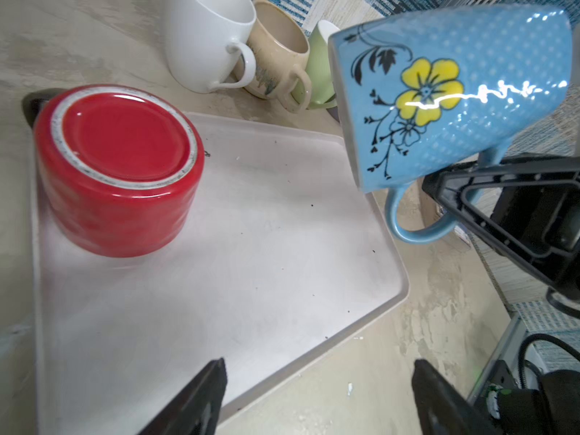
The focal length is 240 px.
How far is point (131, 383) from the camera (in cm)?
15.8
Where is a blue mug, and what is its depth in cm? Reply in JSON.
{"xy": [446, 79], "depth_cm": 10.8}
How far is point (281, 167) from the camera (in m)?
0.297
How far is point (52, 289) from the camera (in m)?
0.152
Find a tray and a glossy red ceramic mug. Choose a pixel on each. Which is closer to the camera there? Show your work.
Tray: pixel (279, 270), depth ≈ 24.6 cm
Glossy red ceramic mug: pixel (119, 147), depth ≈ 12.9 cm
Compare the depths: 12.9 < 24.6
Closer: glossy red ceramic mug
